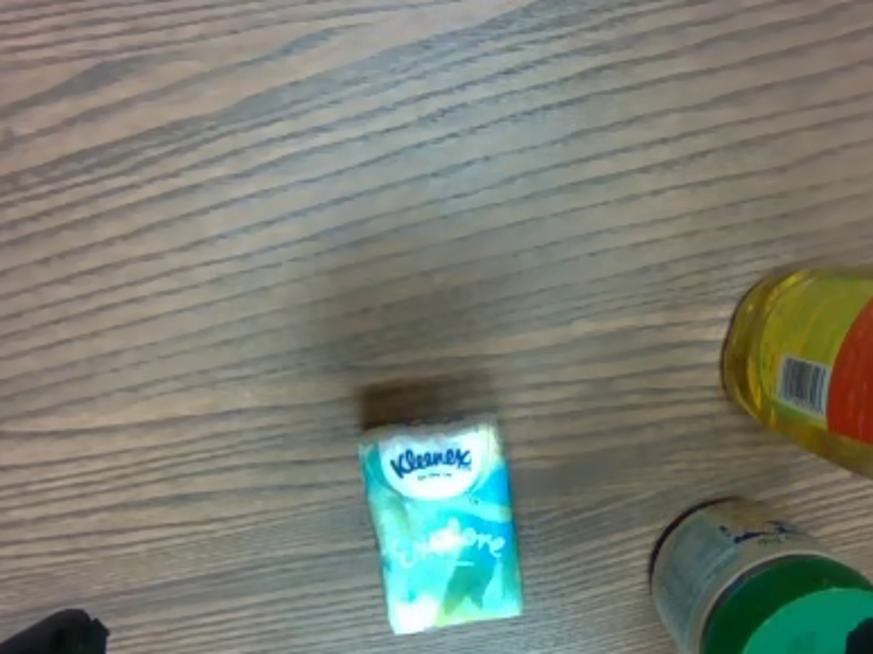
[request] Please report the distance between the lens and the teal packet. Measure in cm. Digits only.
[reply] 26.3
[request] Is the teal packet's width under 3 cm? (Y/N)
[reply] N
[request] From where this photo was taken, how far away is the green-lidded jar, in cm? Digits only.
[reply] 22.8
[request] How long is the teal packet, in cm? Digits only.
[reply] 7.6
